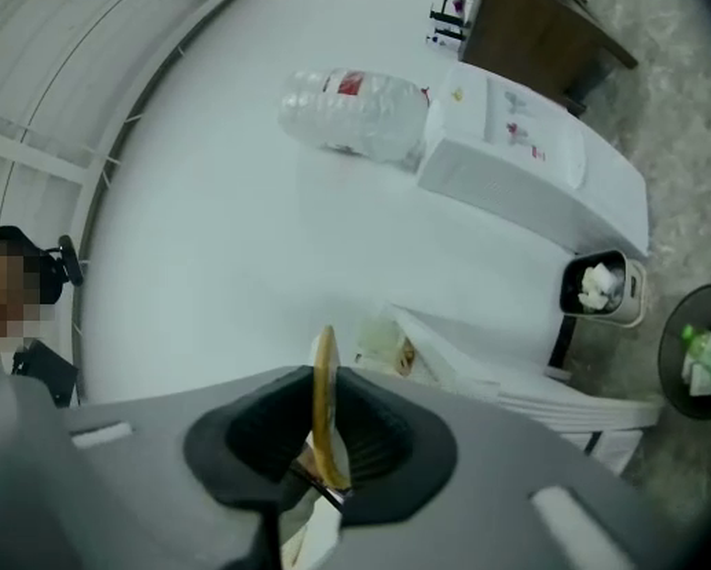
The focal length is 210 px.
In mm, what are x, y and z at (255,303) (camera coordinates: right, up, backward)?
(-357, -72, -689)

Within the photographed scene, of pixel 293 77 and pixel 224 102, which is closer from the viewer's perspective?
pixel 293 77

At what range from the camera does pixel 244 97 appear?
66.9 centimetres

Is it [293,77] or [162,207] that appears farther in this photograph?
[162,207]

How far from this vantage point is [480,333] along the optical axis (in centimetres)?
65.7

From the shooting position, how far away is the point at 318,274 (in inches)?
26.62

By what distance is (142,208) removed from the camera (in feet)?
2.323

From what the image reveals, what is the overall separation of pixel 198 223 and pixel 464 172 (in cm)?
97.1

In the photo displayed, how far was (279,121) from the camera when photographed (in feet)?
1.667

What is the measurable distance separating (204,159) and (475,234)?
1154 millimetres

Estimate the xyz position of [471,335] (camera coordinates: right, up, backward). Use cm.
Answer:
(38.6, -17.0, -65.9)

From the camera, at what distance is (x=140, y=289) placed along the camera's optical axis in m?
0.719

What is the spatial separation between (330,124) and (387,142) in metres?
0.170

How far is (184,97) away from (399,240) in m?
1.480

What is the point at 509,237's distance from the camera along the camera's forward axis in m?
0.645

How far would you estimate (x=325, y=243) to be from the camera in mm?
672

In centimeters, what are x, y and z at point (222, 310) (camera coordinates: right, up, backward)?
(-50.6, -10.7, -69.6)

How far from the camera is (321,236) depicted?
673mm

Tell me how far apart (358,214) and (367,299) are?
0.283 meters

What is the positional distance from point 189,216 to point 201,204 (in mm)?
84

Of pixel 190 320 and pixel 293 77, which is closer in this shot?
pixel 293 77
